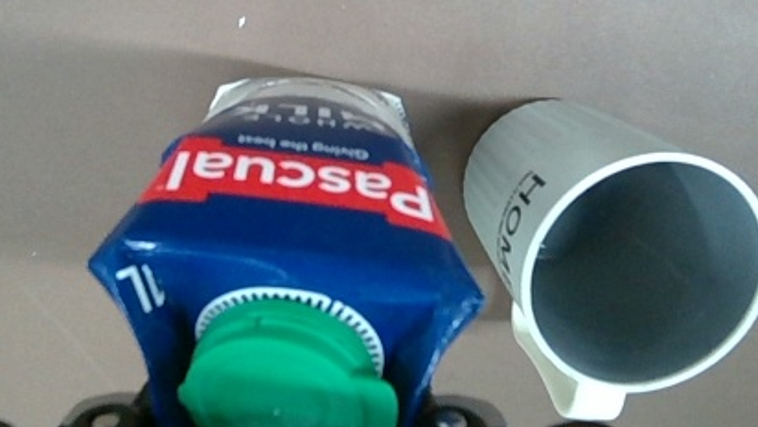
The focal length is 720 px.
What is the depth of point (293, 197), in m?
0.123
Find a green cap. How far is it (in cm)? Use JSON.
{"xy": [286, 391], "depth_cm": 10.8}
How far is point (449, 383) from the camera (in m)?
0.330
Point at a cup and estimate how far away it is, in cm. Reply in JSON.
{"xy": [630, 247], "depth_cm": 28.7}
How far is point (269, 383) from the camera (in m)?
0.108
